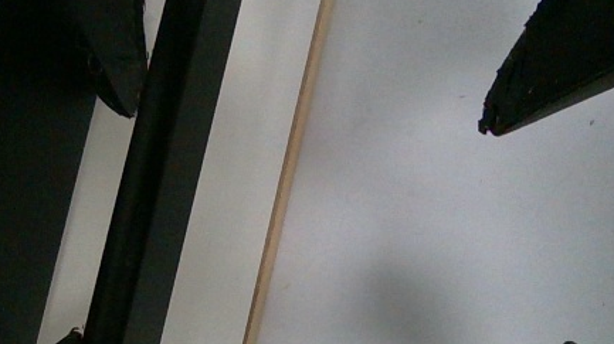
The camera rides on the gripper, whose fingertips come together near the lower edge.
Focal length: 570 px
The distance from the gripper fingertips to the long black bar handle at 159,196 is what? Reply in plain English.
approx 3.9 cm
